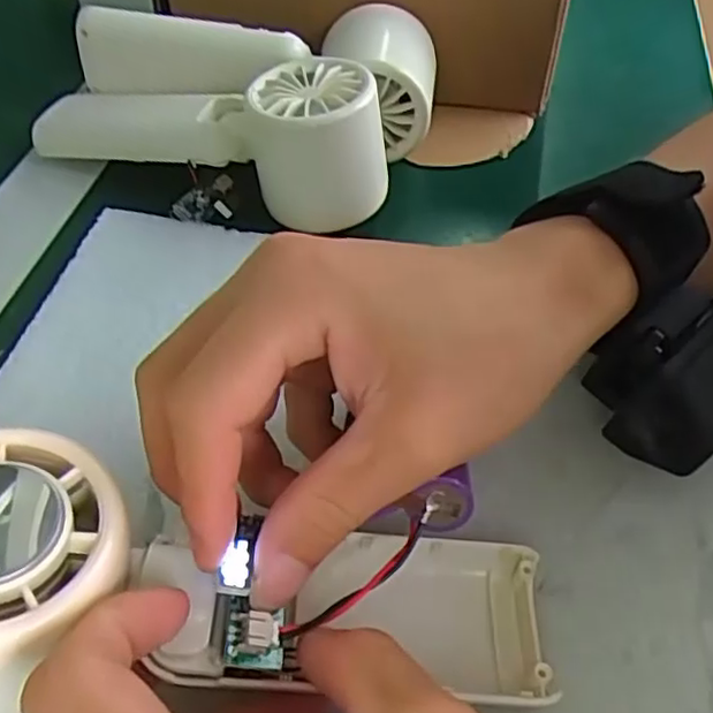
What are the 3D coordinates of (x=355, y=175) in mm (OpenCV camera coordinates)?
(0, -75, 307)

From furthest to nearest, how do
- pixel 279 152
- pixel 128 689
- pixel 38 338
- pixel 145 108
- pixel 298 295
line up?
1. pixel 145 108
2. pixel 279 152
3. pixel 38 338
4. pixel 298 295
5. pixel 128 689

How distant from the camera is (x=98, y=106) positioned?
0.35 m

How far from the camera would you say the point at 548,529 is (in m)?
0.23

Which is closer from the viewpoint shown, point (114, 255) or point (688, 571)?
point (688, 571)

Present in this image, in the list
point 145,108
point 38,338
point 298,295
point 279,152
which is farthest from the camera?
point 145,108

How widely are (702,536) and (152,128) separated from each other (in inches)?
10.74

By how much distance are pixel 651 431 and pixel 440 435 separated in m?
0.08

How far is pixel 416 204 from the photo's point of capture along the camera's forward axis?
348mm

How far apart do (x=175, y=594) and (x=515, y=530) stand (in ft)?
0.35

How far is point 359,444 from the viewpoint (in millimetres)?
176

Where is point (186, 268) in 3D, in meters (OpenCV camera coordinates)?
(-0.069, -0.035, 0.299)

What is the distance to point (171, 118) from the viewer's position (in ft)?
1.08

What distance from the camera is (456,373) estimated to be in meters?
0.18

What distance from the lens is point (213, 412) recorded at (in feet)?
0.54

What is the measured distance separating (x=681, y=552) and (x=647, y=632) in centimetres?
3.0

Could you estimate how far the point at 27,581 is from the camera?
16.0cm

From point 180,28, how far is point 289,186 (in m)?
0.10

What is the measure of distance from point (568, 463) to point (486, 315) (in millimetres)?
86

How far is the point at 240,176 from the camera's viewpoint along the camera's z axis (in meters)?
0.34

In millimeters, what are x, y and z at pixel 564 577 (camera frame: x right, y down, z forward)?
(62, 66, 219)

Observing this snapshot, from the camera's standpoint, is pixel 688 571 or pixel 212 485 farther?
pixel 688 571

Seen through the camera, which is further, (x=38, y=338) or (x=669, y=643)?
(x=38, y=338)
